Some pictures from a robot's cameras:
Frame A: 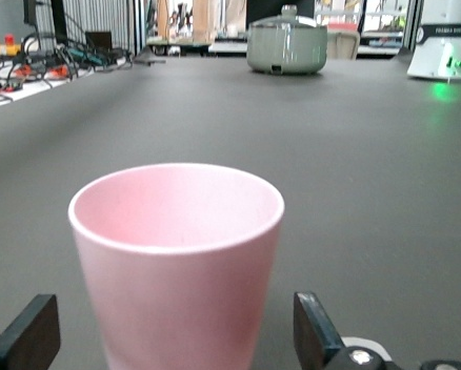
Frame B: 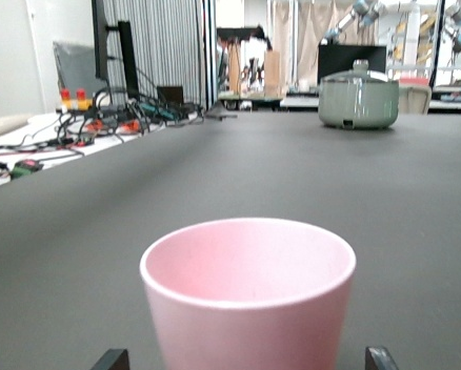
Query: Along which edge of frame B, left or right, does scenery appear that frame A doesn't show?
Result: Left.
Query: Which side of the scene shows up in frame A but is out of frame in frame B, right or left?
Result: Right.
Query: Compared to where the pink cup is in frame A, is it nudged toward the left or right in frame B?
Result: Right.
